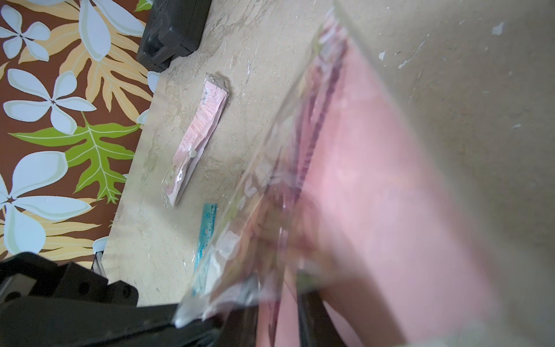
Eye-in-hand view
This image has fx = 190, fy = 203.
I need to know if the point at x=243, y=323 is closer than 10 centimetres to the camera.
Yes
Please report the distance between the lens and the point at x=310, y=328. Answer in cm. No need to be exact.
~6 centimetres
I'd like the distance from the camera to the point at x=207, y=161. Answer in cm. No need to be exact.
~32 centimetres
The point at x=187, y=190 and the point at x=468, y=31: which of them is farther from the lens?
The point at x=187, y=190
